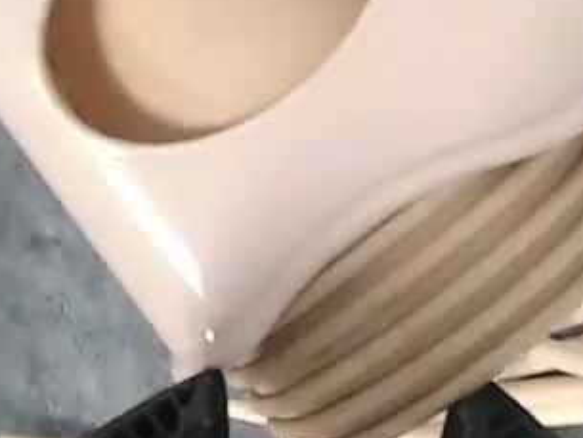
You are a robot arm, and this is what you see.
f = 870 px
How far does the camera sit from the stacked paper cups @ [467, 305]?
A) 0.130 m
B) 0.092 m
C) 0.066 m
A
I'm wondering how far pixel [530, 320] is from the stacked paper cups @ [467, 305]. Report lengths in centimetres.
0.9 cm
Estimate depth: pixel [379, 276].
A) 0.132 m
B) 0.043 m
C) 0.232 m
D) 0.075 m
A
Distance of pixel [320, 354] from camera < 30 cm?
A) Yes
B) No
A
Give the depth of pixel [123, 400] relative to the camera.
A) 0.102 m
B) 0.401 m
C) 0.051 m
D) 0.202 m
D
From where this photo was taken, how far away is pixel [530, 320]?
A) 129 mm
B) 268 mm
A
